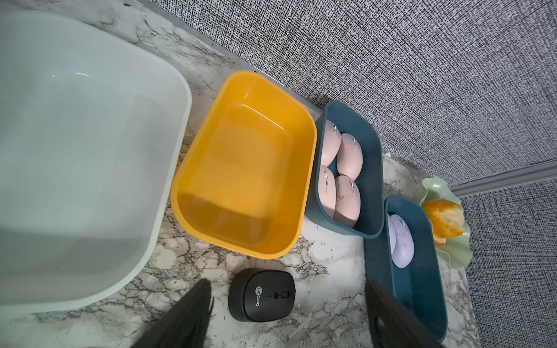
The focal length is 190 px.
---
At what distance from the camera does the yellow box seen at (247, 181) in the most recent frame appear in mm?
307

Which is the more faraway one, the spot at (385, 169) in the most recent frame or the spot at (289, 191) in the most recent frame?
spot at (385, 169) in the most recent frame

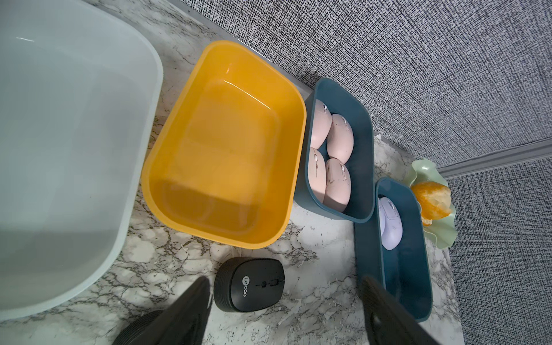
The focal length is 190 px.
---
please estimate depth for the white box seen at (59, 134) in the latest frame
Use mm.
194

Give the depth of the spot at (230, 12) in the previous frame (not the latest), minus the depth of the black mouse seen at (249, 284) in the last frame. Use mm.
113

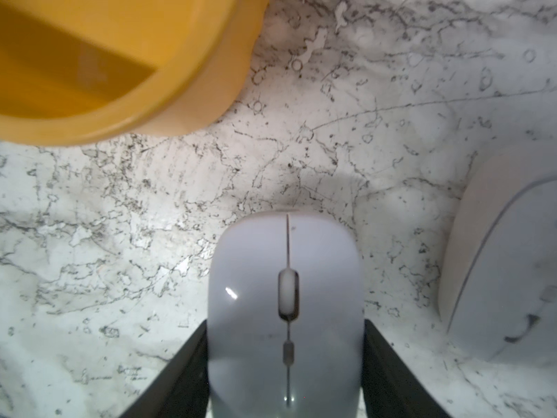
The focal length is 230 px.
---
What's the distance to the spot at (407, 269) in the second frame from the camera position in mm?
407

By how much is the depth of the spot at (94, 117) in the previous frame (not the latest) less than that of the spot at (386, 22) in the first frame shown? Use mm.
116

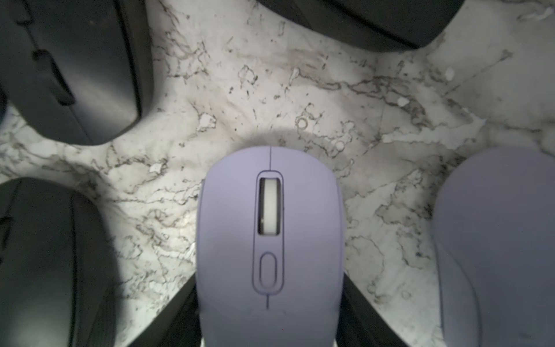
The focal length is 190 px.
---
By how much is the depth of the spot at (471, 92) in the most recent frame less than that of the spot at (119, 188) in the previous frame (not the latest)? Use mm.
38

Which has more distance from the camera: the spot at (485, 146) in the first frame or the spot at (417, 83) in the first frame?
spot at (485, 146) in the first frame

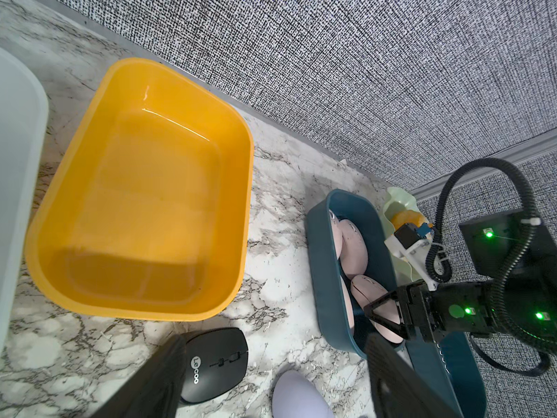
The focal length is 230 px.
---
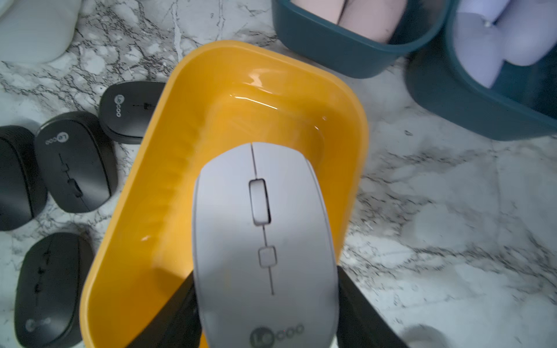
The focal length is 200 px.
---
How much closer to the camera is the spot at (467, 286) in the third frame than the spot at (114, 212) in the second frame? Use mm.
103

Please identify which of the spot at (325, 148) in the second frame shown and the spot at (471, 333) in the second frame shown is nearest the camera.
spot at (325, 148) in the second frame shown

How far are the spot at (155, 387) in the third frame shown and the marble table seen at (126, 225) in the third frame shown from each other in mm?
89

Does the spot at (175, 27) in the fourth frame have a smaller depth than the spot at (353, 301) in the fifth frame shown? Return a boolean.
true

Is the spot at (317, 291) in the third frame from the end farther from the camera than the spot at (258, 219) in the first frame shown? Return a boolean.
false

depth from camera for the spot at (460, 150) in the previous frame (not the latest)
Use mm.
633

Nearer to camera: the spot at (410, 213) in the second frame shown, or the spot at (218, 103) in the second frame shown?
spot at (218, 103) in the second frame shown

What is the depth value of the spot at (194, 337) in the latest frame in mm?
79

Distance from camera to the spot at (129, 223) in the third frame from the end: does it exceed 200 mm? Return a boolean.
false

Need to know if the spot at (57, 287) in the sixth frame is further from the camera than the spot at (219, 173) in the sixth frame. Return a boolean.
true

